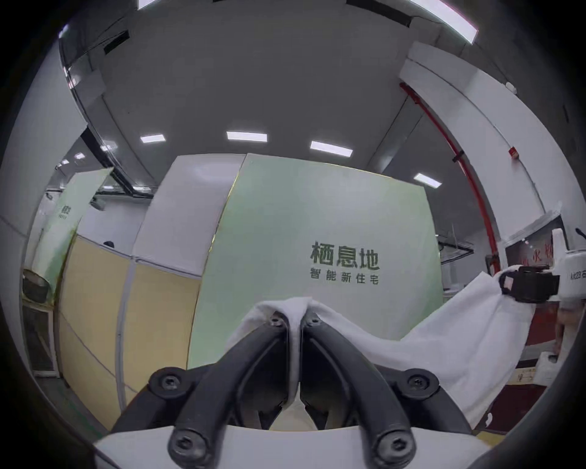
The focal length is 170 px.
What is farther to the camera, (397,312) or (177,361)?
(397,312)

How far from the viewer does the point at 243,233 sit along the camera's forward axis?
0.71 meters

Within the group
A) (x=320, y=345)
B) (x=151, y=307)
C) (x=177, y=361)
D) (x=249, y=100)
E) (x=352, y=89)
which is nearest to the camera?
(x=320, y=345)

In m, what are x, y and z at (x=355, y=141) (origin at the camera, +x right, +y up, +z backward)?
(1.652, 2.482, -4.007)

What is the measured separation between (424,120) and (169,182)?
4.19 meters

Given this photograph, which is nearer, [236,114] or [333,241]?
[333,241]

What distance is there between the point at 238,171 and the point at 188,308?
70.4cm

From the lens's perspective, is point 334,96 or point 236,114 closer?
point 334,96

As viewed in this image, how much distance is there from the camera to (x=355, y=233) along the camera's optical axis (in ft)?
2.47

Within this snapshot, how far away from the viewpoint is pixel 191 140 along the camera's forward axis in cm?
419.9

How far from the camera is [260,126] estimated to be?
12.688 ft

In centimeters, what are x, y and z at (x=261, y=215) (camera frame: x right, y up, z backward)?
(-13.9, 8.7, -75.3)

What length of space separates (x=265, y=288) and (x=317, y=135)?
442.1 centimetres

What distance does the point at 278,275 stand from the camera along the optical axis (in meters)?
0.65

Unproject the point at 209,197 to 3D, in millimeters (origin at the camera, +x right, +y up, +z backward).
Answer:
(-415, 188, -786)

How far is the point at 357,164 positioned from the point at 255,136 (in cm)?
309.8

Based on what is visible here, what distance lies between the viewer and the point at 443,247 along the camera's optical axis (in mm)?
5365

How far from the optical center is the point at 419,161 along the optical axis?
11.105ft

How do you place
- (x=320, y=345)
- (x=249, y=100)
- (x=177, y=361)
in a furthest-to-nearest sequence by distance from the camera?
1. (x=249, y=100)
2. (x=177, y=361)
3. (x=320, y=345)

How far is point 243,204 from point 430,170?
5.11 m

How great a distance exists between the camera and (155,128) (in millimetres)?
3543

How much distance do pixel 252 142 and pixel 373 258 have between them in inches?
189.00

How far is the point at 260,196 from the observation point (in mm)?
793
